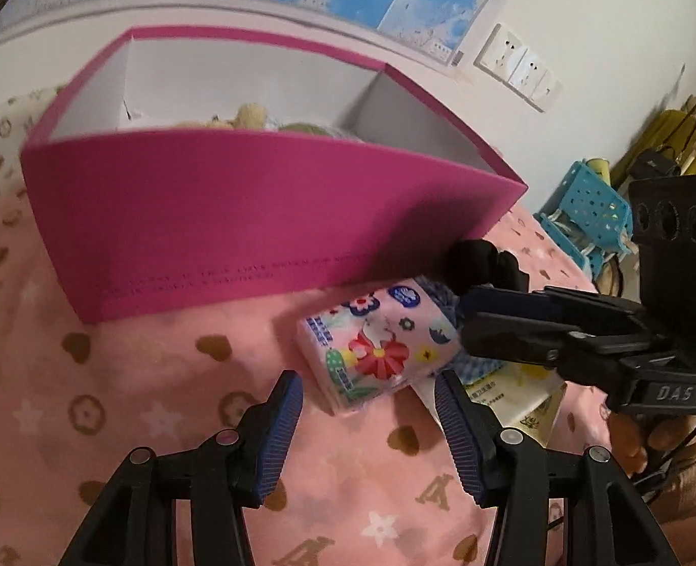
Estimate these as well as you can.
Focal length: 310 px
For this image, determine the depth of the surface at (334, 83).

12.2 inches

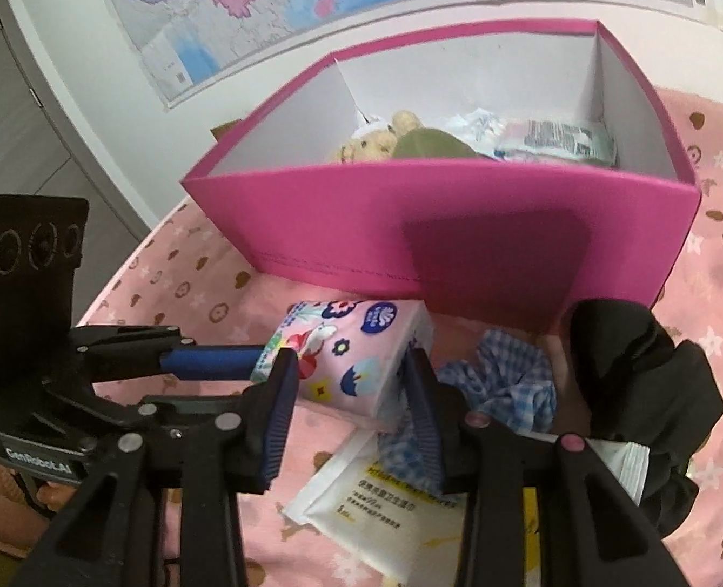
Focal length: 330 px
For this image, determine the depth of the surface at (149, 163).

34.4 inches

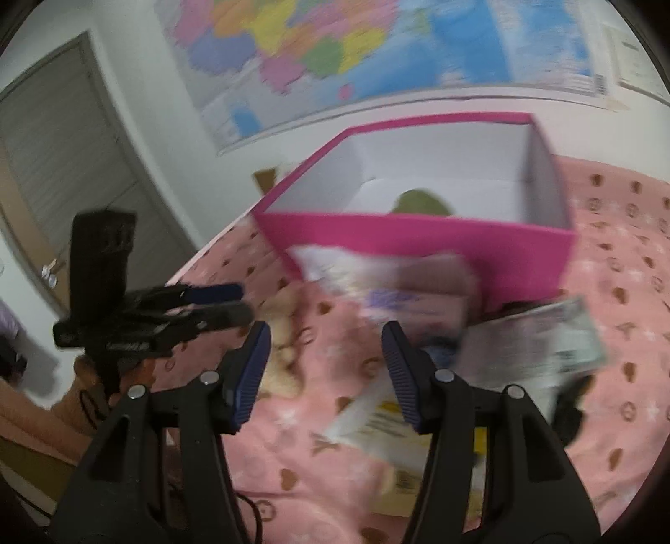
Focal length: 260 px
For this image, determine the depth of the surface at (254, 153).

24.5 inches

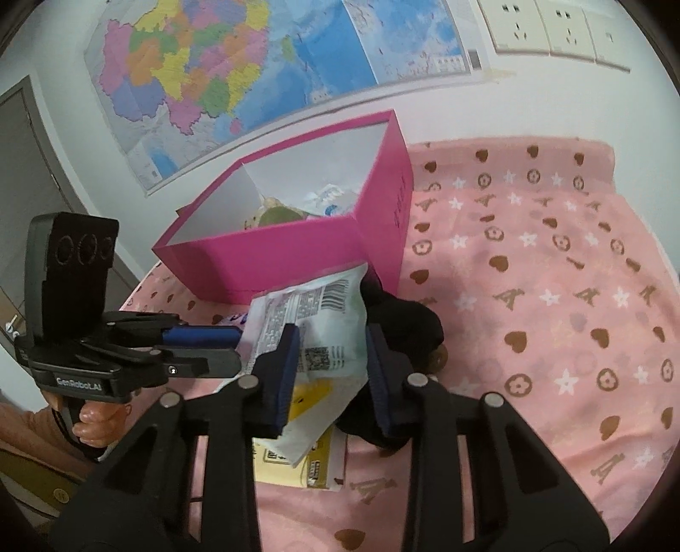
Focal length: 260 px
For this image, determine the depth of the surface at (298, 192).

17.7 inches

